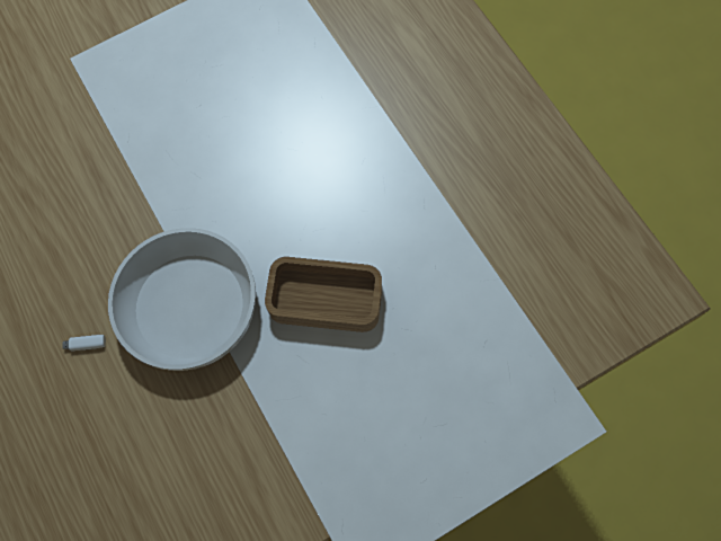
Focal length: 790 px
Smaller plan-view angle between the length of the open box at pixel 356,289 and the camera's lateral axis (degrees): 7
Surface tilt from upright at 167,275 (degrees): 90
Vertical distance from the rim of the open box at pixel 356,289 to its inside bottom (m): 0.02
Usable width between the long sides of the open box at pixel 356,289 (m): 0.05
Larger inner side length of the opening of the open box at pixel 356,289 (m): 0.09
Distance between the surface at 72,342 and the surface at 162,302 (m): 0.09
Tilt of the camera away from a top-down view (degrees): 20
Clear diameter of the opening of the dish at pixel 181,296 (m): 0.13
